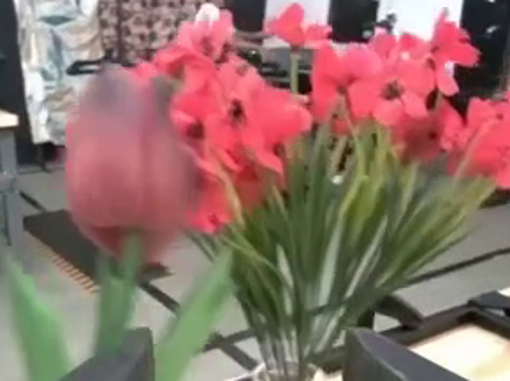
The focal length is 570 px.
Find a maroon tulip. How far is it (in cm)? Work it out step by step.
Location: (131, 165)
Opposite edges: (130, 72), (130, 234)
Size in the image = 234 - 72 = 162 px
Actual size ≈ 4.4 cm
Depth = focal length * actual size / size in the image = 570 * 4.4 / 162 = 15.5 cm
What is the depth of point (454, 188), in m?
0.29
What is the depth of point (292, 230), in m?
0.31
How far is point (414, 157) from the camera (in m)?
0.31
